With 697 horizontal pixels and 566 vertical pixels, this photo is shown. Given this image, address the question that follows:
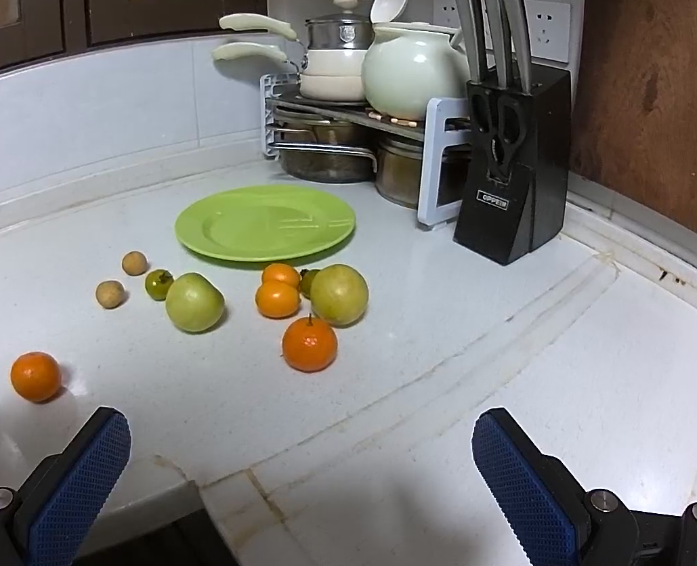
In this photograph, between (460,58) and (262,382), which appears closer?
(262,382)

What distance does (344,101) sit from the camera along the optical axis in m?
0.604

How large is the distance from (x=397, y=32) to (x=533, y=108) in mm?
197

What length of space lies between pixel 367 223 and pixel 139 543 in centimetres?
44.9

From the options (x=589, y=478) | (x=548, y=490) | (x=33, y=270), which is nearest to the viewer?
(x=548, y=490)

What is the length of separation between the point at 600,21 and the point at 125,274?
0.660 m

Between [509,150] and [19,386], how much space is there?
0.499m

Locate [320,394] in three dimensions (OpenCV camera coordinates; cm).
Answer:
(-2.0, 8.0, 29.2)

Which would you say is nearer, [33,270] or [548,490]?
[548,490]

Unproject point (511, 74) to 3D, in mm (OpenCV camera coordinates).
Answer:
(172, -211, 367)

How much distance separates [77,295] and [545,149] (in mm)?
528

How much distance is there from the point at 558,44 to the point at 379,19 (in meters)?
0.269

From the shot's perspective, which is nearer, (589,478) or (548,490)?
(548,490)

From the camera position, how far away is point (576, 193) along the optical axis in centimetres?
54.6

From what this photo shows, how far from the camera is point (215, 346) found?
0.327 meters

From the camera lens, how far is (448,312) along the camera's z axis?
387 millimetres

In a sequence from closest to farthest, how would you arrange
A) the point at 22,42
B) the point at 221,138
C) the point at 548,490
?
the point at 548,490, the point at 22,42, the point at 221,138

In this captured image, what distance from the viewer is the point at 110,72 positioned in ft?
1.742

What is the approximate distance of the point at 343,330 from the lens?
0.355m

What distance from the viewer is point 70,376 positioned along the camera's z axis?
277mm

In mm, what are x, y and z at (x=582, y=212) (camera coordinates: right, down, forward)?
(342, -100, 533)

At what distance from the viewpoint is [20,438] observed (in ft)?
0.710

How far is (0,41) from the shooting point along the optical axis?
0.417m
